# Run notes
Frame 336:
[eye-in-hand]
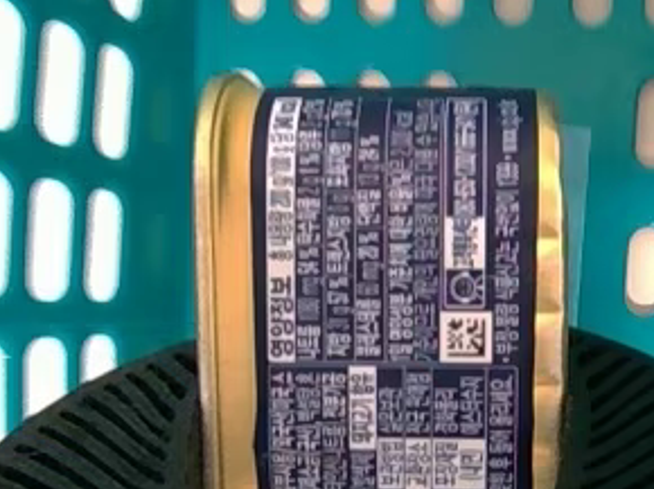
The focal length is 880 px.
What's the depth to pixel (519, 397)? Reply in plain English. Somewhere near 0.107 m.
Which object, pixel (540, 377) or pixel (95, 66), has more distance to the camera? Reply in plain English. The farther one is pixel (95, 66).
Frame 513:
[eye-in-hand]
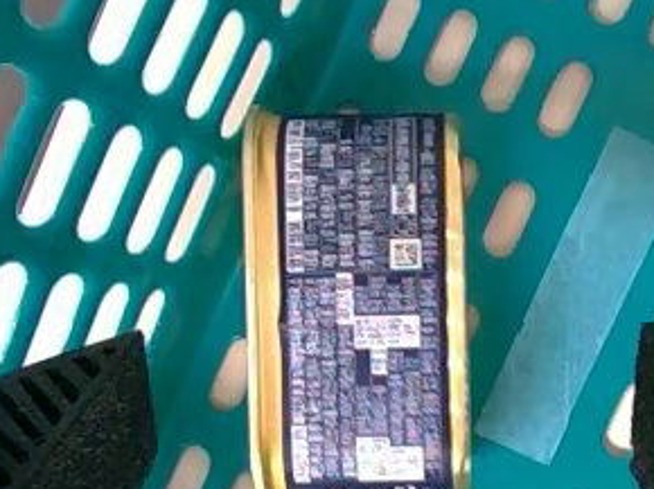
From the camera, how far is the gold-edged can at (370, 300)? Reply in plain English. About 0.204 m from the camera.
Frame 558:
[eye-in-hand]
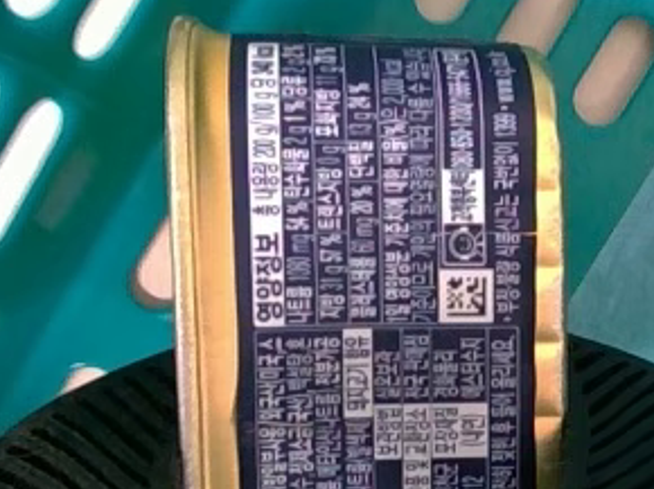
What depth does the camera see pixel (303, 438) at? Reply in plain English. 0.105 m, roughly.
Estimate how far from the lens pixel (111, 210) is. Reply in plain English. Maybe 0.174 m.
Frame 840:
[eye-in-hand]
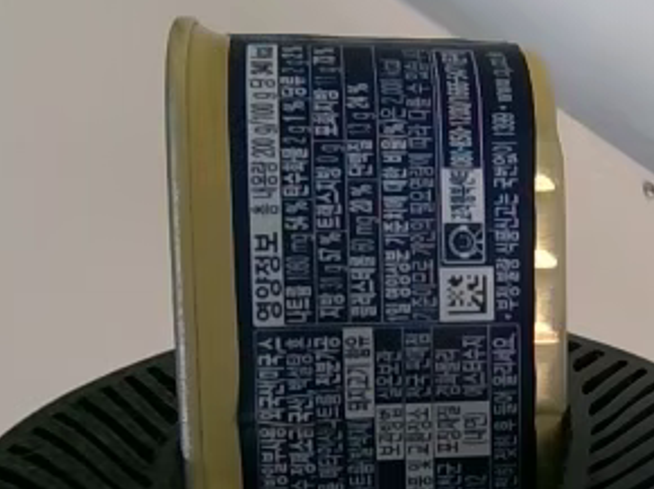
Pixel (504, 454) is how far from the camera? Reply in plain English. Close to 0.104 m.
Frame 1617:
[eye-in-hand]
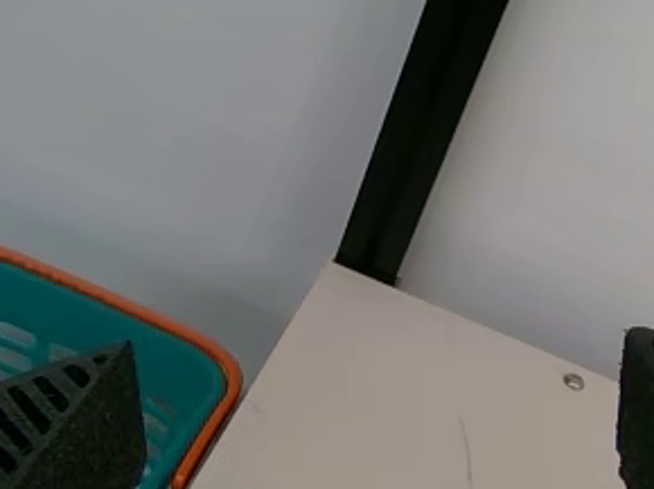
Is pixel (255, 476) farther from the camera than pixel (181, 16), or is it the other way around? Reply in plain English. It's pixel (181, 16).
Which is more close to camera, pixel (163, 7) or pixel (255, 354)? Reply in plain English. Closer: pixel (163, 7)
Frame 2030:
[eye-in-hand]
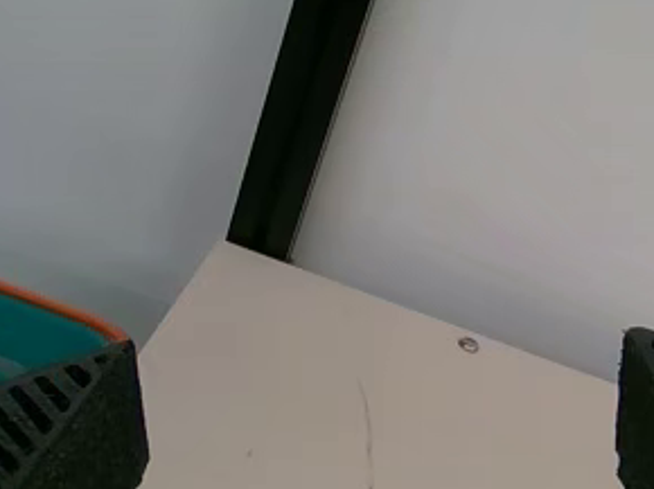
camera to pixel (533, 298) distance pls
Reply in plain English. It's roughly 0.597 m from the lens.
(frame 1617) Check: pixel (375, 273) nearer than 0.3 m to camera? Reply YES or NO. NO
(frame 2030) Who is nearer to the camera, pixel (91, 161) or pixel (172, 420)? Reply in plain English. That would be pixel (172, 420).
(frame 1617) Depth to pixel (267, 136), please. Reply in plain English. 0.580 m, roughly.
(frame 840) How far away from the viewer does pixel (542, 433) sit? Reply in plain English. The camera is 0.104 m from pixel (542, 433).
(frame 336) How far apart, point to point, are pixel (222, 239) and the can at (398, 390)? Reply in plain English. Estimated: 0.029 m.
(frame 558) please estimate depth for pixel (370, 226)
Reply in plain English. Pixel (370, 226) sits about 0.107 m away.
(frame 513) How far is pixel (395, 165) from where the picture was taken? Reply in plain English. Close to 0.207 m.
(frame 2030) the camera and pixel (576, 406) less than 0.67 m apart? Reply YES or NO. YES
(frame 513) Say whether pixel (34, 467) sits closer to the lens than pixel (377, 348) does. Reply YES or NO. YES
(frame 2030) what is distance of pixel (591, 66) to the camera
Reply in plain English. I'd say 0.529 m.
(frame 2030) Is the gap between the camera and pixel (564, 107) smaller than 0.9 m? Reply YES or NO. YES
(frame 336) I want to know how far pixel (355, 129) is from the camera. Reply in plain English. That's 0.112 m.
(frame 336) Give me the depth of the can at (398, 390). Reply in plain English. Roughly 0.109 m from the viewpoint.
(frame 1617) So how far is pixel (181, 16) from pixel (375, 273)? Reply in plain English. It comes to 0.192 m.
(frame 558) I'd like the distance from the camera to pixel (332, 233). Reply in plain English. Maybe 0.106 m.
